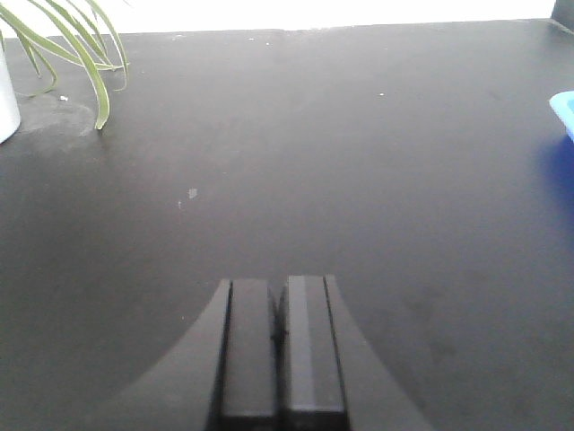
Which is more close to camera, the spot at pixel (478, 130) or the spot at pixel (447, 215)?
The spot at pixel (447, 215).

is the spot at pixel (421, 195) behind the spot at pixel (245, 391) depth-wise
Yep.

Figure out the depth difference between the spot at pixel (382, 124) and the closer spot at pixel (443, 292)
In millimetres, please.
184 millimeters.

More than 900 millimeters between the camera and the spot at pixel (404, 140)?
Nope.

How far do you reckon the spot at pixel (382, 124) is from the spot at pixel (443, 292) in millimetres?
231 millimeters.

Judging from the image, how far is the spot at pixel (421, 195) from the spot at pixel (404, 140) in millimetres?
91 millimeters.

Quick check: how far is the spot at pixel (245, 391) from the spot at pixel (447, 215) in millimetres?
302 millimeters.

